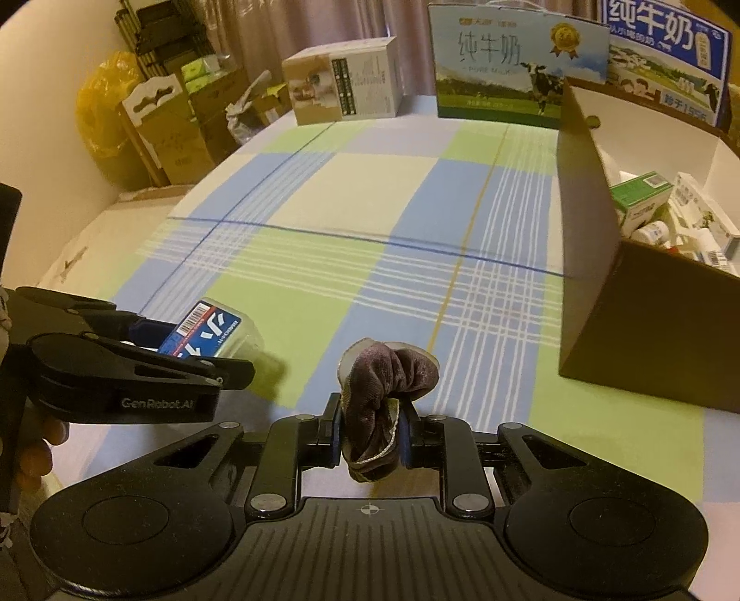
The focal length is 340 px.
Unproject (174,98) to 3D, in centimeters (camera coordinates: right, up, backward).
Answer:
(-74.4, 84.4, -95.5)

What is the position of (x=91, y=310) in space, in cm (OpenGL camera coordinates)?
(-16.4, 0.5, -15.5)

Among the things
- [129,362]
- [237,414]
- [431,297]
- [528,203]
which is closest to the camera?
[129,362]

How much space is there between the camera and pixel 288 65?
445mm

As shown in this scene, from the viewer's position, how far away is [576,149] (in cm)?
23.0

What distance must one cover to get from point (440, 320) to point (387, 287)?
5.4cm

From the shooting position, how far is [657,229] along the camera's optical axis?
9.29 inches

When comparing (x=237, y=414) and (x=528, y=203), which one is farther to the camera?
(x=528, y=203)

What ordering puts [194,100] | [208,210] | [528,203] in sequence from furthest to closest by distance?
[194,100] → [208,210] → [528,203]

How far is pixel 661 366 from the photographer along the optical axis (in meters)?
0.154

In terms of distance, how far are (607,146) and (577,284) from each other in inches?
11.72

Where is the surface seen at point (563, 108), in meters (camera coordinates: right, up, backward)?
(0.225, 0.246, -0.298)

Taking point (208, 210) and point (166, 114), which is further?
point (166, 114)

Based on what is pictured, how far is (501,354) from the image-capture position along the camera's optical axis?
8.83 inches

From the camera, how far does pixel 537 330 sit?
0.231m

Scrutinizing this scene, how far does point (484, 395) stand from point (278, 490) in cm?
17.4

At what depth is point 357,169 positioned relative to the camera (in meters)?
0.407

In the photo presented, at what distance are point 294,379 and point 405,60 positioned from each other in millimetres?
1460

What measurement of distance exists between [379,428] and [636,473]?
0.175m

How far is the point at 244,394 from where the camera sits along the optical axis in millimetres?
232

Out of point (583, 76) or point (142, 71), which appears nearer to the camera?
point (583, 76)

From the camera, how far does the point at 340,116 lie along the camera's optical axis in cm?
51.8

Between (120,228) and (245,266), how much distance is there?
43.82 inches
